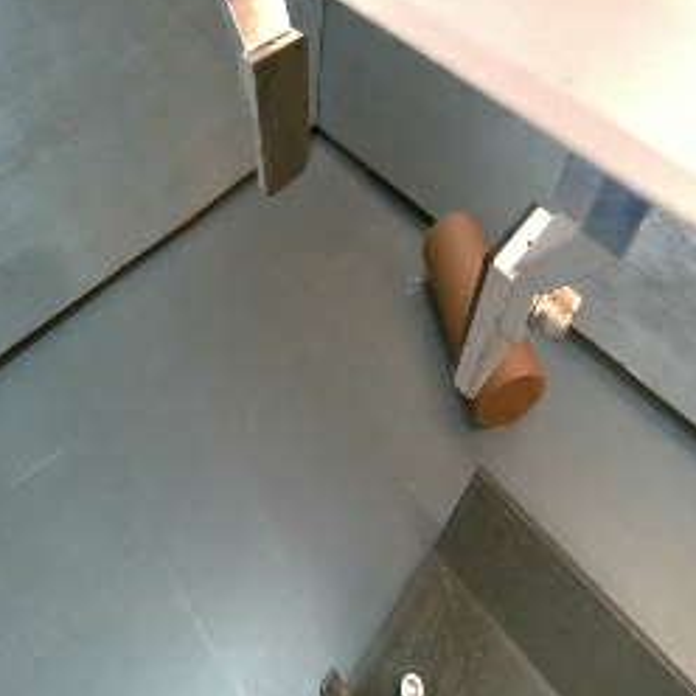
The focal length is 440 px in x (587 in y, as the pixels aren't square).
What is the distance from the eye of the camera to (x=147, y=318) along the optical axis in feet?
0.974

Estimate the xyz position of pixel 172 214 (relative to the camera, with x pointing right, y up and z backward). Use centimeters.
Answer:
(-13.1, 7.5, -32.5)

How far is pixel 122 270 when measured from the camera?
0.316 m

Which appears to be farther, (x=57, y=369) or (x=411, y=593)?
(x=57, y=369)

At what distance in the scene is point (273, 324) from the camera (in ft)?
0.974

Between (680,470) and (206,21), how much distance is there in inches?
15.42

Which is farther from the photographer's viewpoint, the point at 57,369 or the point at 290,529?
the point at 57,369

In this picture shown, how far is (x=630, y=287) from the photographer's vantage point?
27.1cm

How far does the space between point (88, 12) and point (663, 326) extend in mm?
397

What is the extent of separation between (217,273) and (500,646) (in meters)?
0.247

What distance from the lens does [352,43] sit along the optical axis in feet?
1.217

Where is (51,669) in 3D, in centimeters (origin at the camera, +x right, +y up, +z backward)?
(-13.8, -11.3, -20.1)

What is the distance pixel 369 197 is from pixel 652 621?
0.892 feet

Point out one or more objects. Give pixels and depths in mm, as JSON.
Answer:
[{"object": "peg", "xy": [453, 268], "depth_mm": 276}]

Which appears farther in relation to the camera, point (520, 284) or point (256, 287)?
point (256, 287)

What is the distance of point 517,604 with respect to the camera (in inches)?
7.97

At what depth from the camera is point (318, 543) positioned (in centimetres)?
23.0

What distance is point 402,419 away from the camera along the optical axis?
0.871 ft
